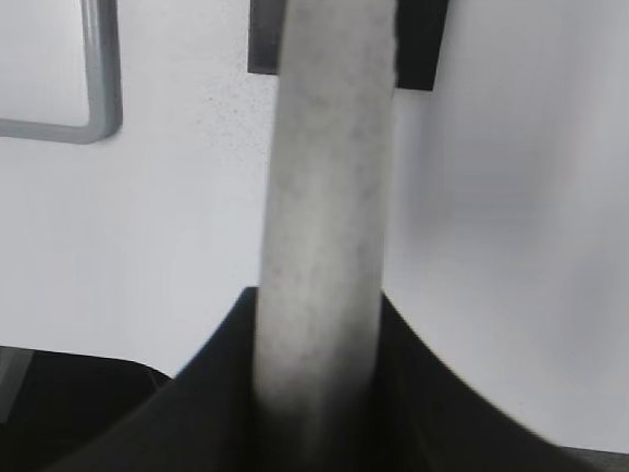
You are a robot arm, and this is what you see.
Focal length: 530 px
Q1. The knife at pixel <327, 193> vs the spot at <569, 201>: is the first one nearer the camera?
A1. yep

Q2. does the spot at <568, 212> sit further than 51 cm away from the lens
A2. nope

Q3. Depth ordering question: the spot at <216, 47> in front of the spot at <195, 325> relative to the camera?
A3. yep

Q4. Checking: how far is the spot at <549, 154> from my camera right now (centimetres)?
A4. 23.8

Q5. Say whether the spot at <545, 99> is located less than 10 cm from the camera that shot this.
A5. nope

Q6. What's the camera depth reading for the spot at <491, 154> (centimetres)?
A6. 24.0

